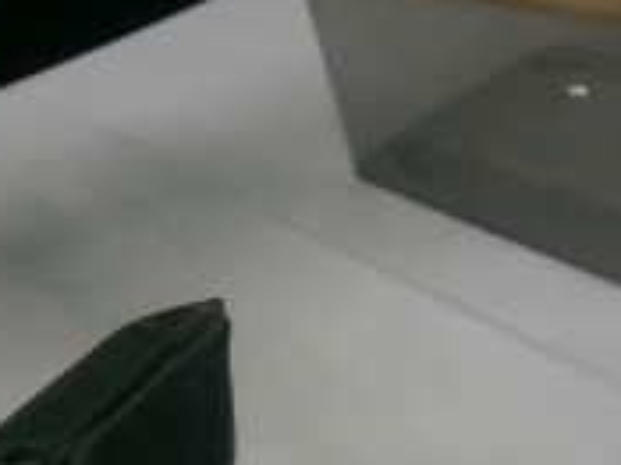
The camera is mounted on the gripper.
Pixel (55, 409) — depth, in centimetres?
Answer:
The camera is 7.2 centimetres from pixel (55, 409).
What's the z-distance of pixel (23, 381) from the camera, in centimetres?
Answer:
Pixel (23, 381) sits about 30.9 centimetres away.
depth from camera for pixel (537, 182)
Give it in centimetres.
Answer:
26.7 centimetres from the camera.
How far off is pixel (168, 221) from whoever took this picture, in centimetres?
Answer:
38.1 centimetres, roughly.
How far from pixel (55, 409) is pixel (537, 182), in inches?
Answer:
Around 8.8 inches.
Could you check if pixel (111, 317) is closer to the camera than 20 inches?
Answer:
yes
